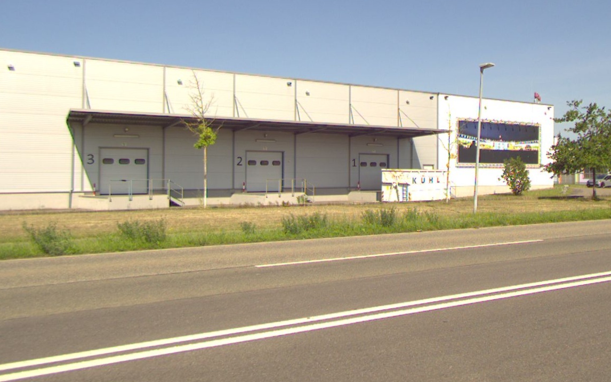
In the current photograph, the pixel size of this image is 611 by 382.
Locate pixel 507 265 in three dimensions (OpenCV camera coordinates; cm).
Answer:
(291, 103, 743)

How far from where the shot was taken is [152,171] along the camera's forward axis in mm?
36613

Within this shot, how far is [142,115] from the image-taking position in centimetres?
3351

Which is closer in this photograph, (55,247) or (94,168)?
(55,247)

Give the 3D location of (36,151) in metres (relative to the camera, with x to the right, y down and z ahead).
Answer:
(-16.48, -2.37, 33.52)

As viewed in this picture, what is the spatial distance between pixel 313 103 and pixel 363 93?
486 cm

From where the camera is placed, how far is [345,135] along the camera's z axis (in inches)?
1710

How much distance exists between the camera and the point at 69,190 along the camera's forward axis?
34285mm

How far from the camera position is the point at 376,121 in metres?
44.8

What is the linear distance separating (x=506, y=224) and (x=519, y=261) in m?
6.58

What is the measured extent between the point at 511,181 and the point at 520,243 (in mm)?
38699

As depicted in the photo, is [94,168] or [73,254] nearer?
[73,254]

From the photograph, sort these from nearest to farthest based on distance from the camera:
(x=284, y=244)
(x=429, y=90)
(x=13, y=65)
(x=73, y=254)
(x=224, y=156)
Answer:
(x=73, y=254) < (x=284, y=244) < (x=13, y=65) < (x=224, y=156) < (x=429, y=90)

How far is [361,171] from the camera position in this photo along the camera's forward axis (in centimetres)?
4441

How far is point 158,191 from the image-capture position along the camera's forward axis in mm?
35047

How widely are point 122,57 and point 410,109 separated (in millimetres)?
24172

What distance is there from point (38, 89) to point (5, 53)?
267 cm

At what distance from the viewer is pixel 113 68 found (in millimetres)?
35181

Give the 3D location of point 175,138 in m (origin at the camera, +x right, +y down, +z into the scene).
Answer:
(-8.97, -3.53, 37.18)

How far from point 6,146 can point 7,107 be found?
7.52ft

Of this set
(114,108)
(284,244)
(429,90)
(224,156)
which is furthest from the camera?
(429,90)

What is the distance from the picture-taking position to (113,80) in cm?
3514

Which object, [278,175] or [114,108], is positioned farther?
[278,175]
